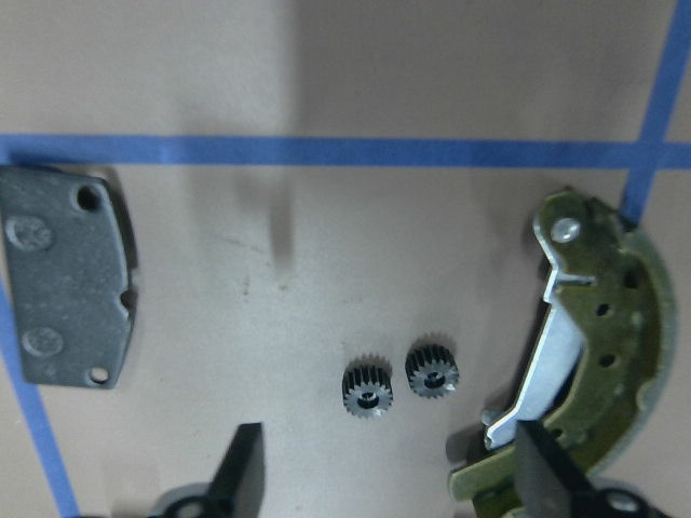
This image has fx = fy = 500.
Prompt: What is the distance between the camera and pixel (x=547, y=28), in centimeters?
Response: roughly 15.9 cm

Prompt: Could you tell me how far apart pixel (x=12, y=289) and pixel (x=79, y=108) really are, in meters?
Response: roughly 0.071 m

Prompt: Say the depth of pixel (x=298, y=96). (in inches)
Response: roughly 6.5 in

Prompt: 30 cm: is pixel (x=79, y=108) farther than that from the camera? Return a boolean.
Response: false

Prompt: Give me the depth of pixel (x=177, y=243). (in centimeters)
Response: roughly 18.6 cm

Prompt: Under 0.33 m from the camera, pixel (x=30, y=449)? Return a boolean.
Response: true

